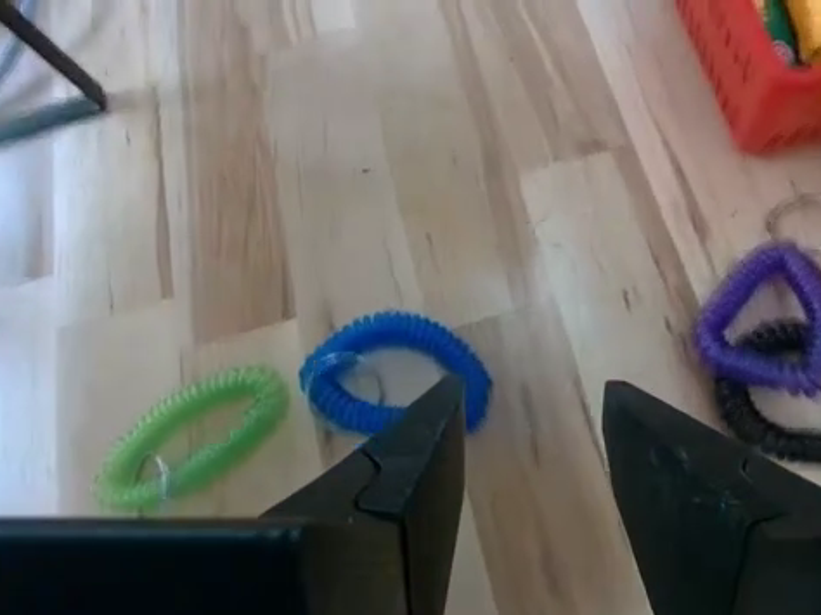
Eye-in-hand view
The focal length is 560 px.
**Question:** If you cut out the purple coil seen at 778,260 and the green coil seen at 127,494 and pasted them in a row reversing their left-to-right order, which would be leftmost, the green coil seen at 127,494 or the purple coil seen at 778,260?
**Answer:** the purple coil

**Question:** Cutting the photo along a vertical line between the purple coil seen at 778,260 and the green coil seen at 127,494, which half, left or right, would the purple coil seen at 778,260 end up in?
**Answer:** right

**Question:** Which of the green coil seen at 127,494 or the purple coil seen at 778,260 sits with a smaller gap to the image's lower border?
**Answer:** the green coil

